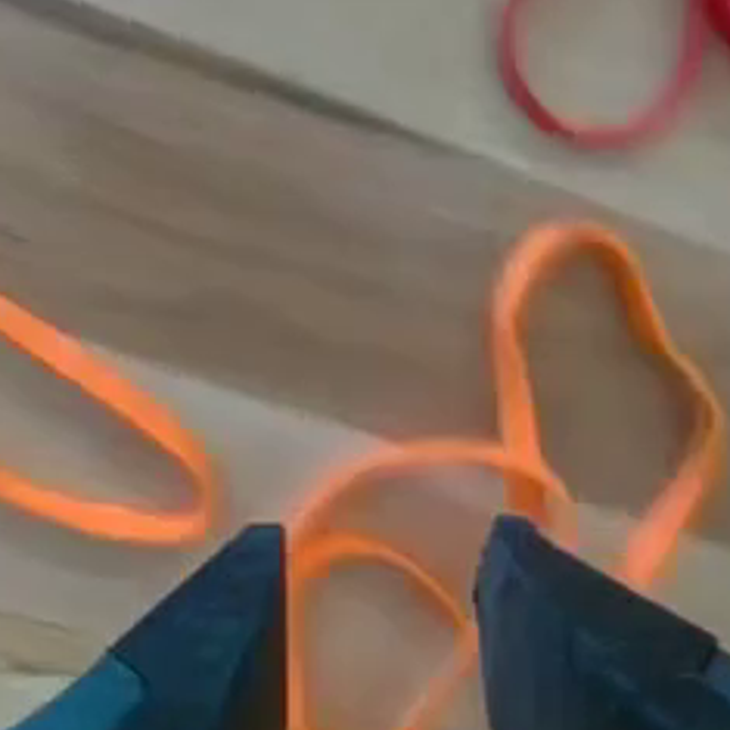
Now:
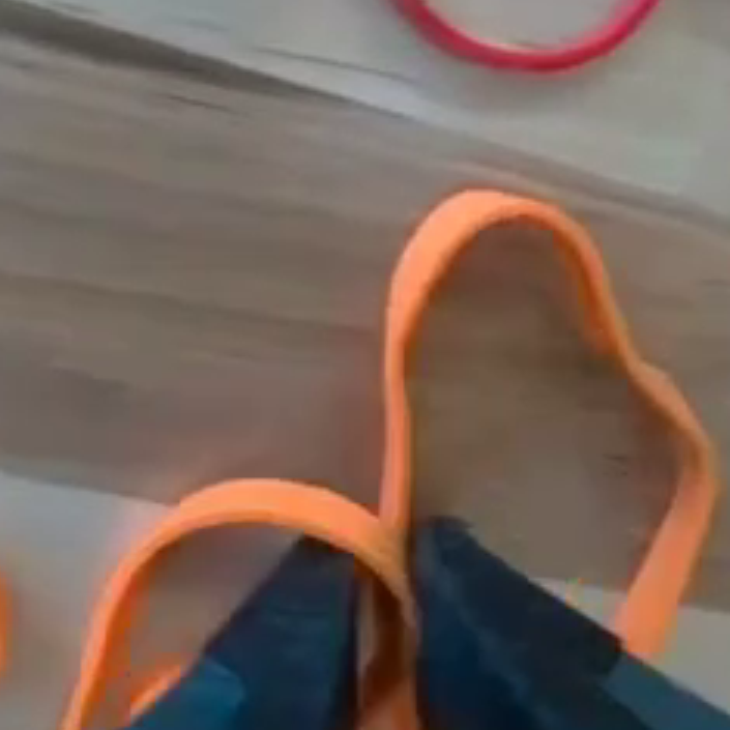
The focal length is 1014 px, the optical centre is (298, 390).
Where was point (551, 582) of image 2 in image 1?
[594, 511]
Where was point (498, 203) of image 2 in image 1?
[574, 231]
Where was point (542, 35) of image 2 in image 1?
[605, 124]
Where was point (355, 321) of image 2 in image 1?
[477, 305]
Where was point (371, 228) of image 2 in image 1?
[488, 239]
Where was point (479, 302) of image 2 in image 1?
[555, 298]
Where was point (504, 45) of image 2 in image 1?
[581, 128]
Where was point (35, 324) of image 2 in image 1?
[264, 285]
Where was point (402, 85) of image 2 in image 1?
[514, 149]
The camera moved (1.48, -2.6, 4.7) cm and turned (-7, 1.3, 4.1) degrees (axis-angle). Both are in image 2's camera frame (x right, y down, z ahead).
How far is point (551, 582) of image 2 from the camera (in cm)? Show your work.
In image 1: (594, 511)
Lens distortion: small
Without the rotation = (594, 511) rotated by (7, -1.3, -4.1) degrees = (571, 366)
Shift in y = 366 − 582 = -216 px
Pixels from centre = 366 − 390 = -24 px
Depth = (focal length × move down − pixels from centre × move ahead) / shift = (1014 × (-2.6) − (-24) × 4.7) / (-216) = (-2636.4 − (-112.8)) / (-216) = -2523.6 / (-216) = 11.7 cm
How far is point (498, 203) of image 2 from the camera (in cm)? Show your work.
In image 1: (574, 231)
Lens distortion: small
Without the rotation = (574, 231) rotated by (7, -1.3, -4.1) degrees = (540, 83)
Shift in y = 83 − 203 = -120 px
Pixels from centre = 83 − 390 = -307 px
Depth = (focal length × move down − pixels from centre × move ahead) / shift = (1014 × (-2.6) − (-307) × 4.7) / (-120) = (-2636.4 − (-1442.9)) / (-120) = -1193.5 / (-120) = 9.9 cm
